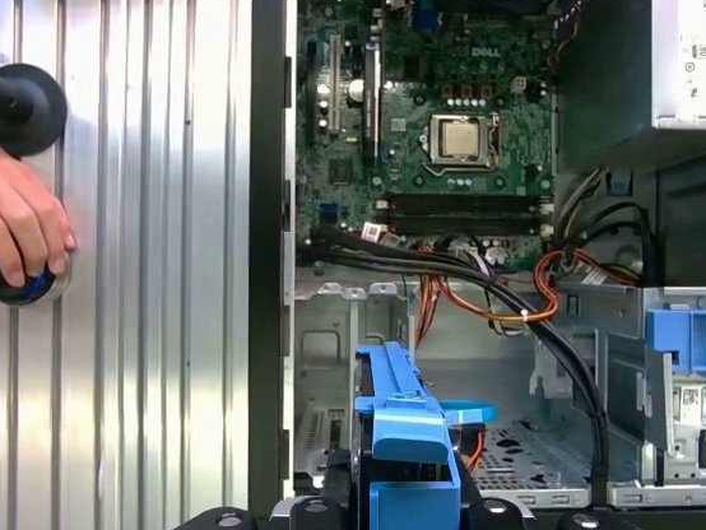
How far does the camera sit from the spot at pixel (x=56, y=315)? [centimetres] around 47.3cm
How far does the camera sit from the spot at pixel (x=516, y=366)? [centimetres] around 47.6cm
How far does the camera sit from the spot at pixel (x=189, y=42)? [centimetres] around 47.9cm
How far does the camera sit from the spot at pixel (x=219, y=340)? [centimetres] around 47.2cm
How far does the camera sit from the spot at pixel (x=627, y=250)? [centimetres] around 47.1cm
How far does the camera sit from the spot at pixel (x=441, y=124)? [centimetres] around 45.8cm
